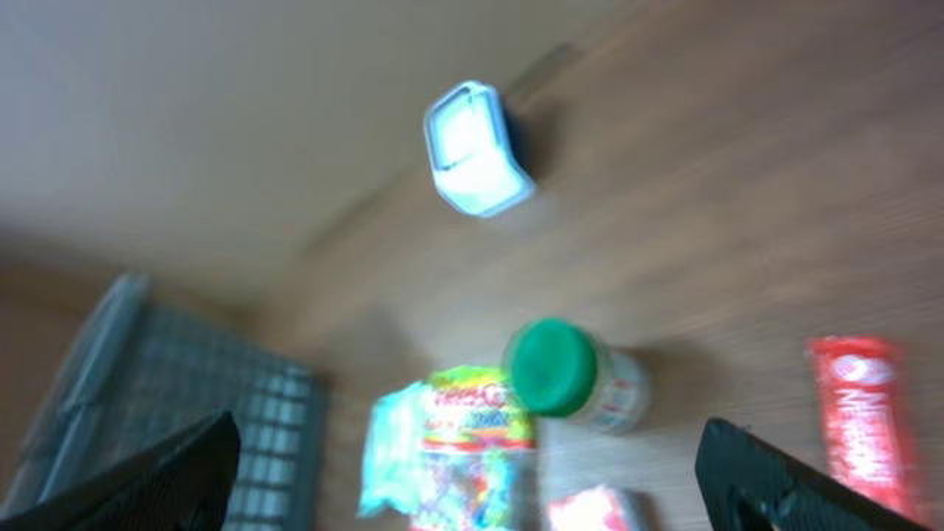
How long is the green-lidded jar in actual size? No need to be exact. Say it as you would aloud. Eleven centimetres.
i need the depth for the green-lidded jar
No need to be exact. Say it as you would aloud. Thirty centimetres.
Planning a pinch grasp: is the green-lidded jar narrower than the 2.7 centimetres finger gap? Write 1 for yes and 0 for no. 0
